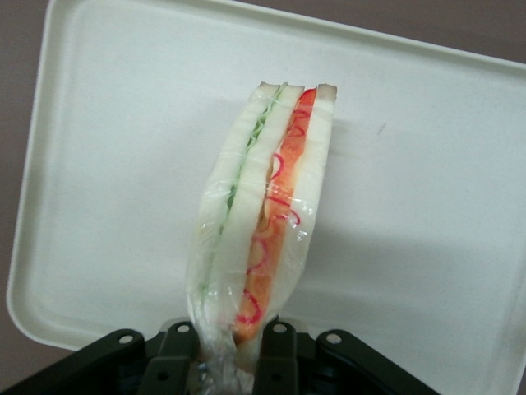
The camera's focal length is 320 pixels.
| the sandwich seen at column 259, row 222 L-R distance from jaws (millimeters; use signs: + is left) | -10 |
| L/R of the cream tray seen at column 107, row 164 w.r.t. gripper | left |
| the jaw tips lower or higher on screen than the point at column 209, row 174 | lower |
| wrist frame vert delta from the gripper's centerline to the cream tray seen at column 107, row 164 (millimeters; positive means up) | +67 |
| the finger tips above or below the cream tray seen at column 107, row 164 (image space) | below |
